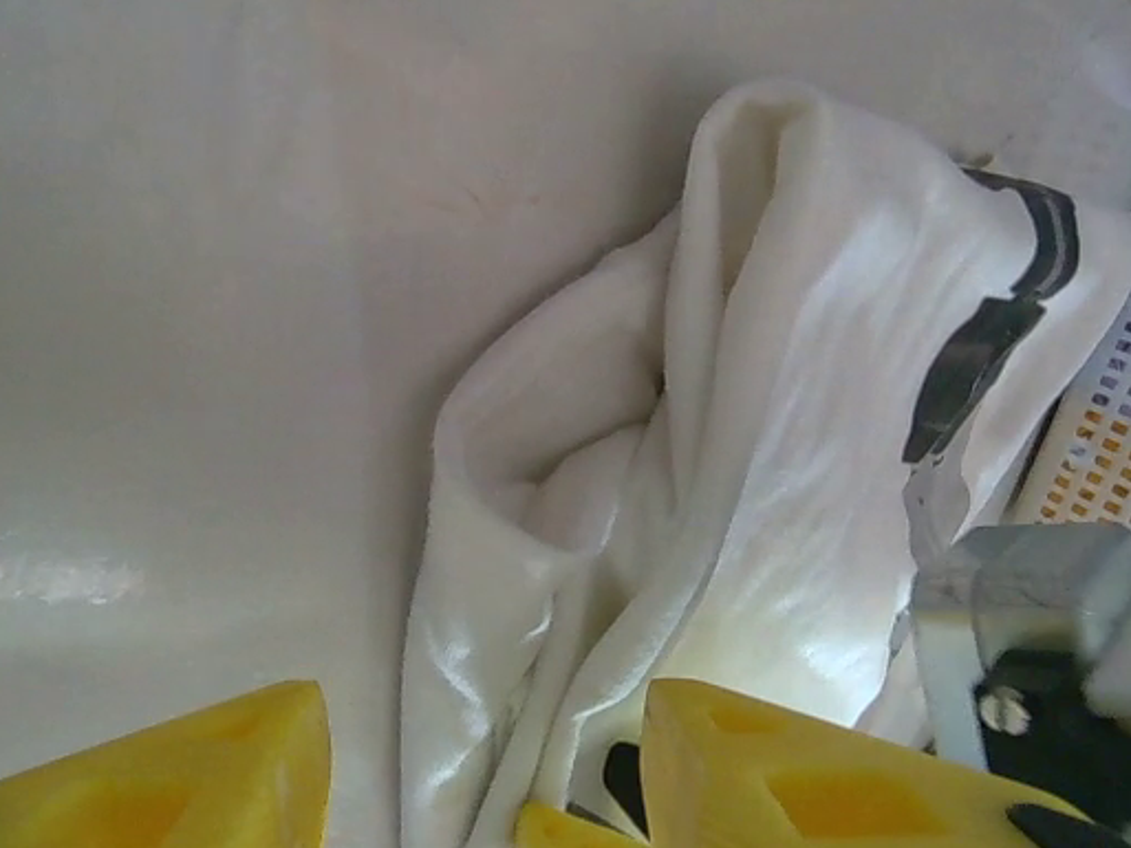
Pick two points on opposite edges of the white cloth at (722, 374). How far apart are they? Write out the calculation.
Actual size ≈ 16.2 cm
Opposite edges: (573, 798), (820, 96)
Size in the image = √((820 − 573)² + (798 − 96)²) = 744 px
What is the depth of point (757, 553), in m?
0.21
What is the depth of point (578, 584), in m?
0.17
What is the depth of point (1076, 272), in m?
0.26
